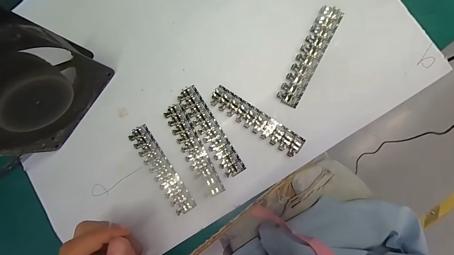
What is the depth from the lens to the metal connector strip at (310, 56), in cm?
24.3
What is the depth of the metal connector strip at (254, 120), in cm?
24.6
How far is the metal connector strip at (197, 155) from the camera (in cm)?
25.5
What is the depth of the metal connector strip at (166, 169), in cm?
25.9
